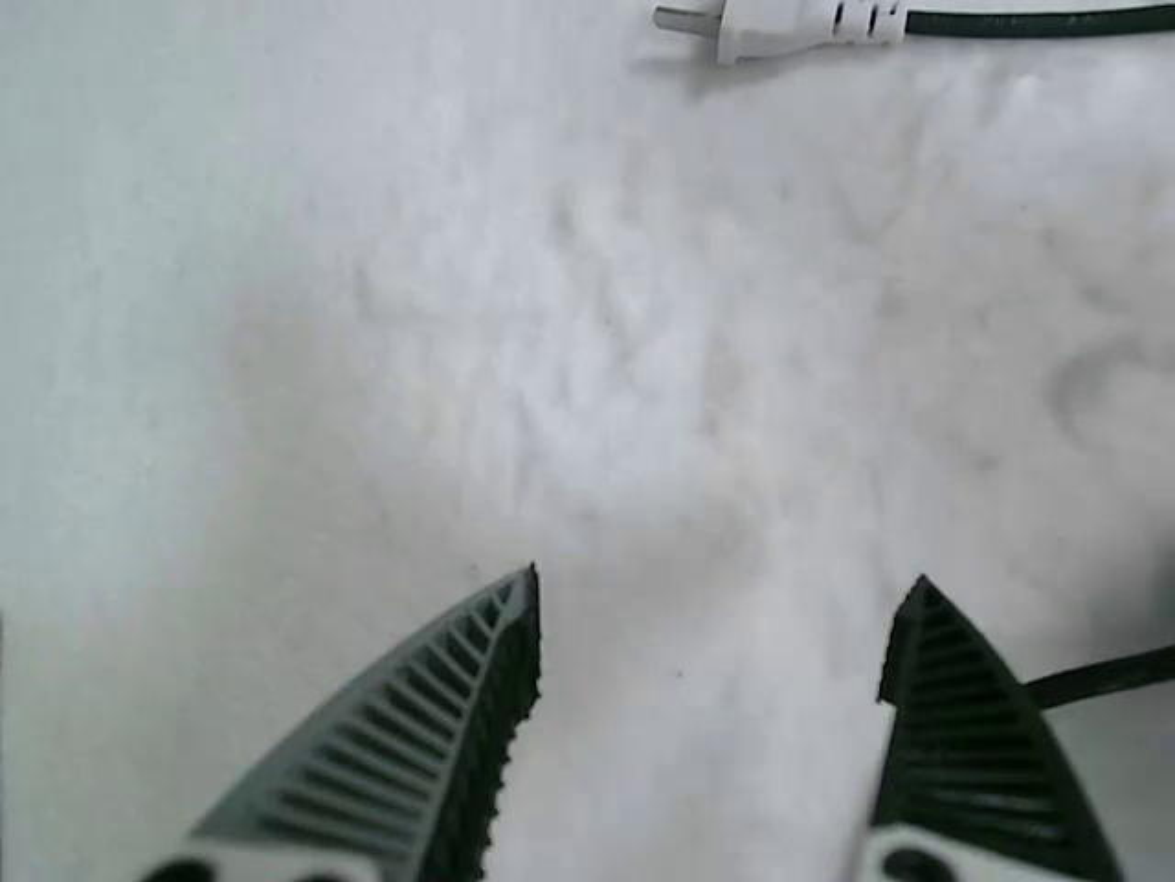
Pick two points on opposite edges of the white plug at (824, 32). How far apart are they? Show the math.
Real size ≈ 4.8 cm
Edges: (678, 32), (904, 32)
Size in pixels = 904 - 678 = 226 px
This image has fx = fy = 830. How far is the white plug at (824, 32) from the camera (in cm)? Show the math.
Depth = focal length × real size / size in pixels = 830 × 4.8 / 226 = 17.6 cm
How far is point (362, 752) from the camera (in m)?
0.087
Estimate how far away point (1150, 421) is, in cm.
15.1
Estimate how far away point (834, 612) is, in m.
0.158
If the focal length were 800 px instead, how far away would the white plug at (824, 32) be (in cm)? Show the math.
Depth = focal length × real size / size in pixels = 800 × 4.8 / 226 = 17.0 cm
